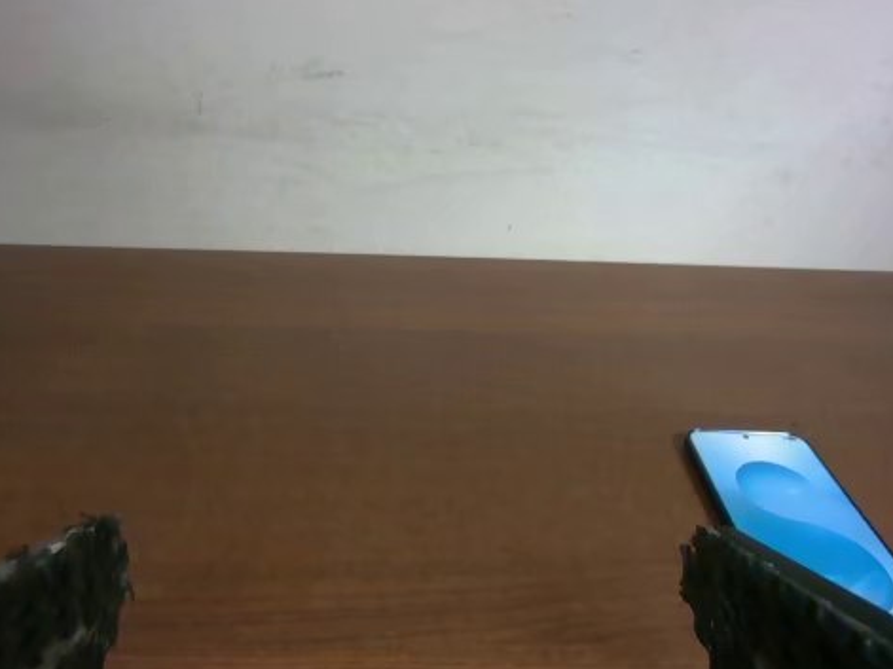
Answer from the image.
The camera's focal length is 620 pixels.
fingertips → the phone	12.7 in
